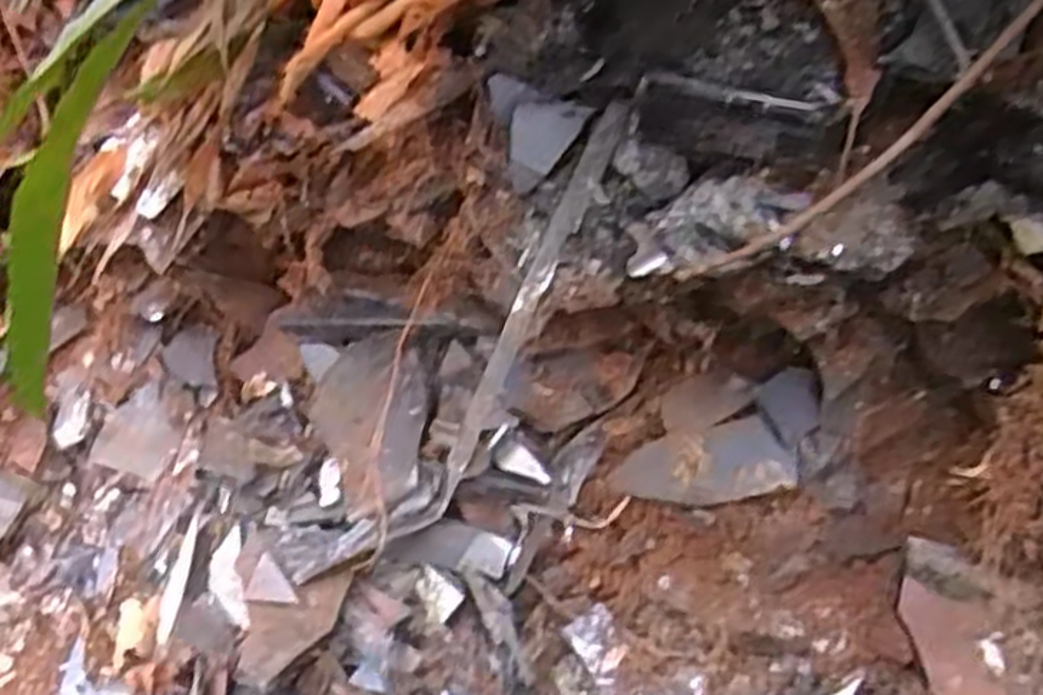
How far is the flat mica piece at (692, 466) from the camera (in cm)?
68.8
